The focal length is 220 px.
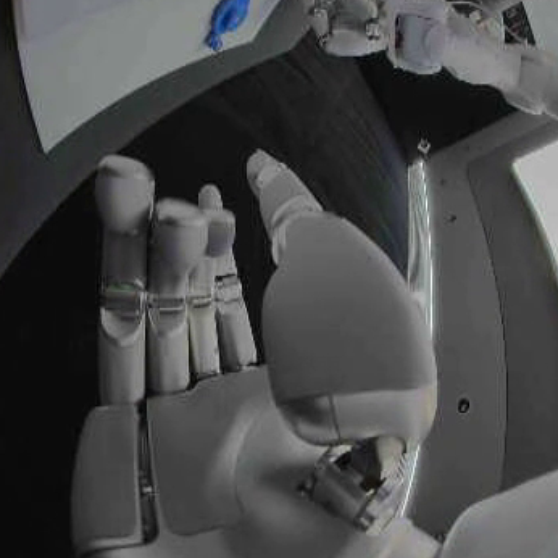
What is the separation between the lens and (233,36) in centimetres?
24.0

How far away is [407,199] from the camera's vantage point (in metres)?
1.983

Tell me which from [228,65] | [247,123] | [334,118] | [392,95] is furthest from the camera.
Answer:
[392,95]

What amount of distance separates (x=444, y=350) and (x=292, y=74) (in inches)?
65.92

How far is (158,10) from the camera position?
0.104m

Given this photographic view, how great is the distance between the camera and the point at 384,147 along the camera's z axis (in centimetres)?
177.5

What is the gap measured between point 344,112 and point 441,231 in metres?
1.162

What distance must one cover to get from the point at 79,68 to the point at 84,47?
0.052 ft

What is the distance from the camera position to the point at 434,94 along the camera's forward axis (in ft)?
5.200

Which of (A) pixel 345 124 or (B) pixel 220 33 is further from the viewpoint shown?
(A) pixel 345 124

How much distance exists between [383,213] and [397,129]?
1305 mm

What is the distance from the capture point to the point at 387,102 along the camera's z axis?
193.1cm

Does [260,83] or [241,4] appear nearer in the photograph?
[241,4]

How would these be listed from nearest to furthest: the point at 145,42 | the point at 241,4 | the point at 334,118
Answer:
1. the point at 145,42
2. the point at 241,4
3. the point at 334,118

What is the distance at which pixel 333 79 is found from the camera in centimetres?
132.5

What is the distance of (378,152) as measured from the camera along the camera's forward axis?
1.626 m

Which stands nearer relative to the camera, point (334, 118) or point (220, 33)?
point (220, 33)

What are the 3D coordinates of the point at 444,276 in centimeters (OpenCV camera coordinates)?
(127.1, 2.4, 142.5)

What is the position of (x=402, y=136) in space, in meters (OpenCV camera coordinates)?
(1.482, -1.271, 2.104)

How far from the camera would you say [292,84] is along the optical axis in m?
1.001

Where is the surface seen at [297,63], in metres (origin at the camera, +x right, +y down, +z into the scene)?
(0.143, -1.046, 1.067)

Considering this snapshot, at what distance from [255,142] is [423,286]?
1.522m

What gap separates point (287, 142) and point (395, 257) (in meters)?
1.127
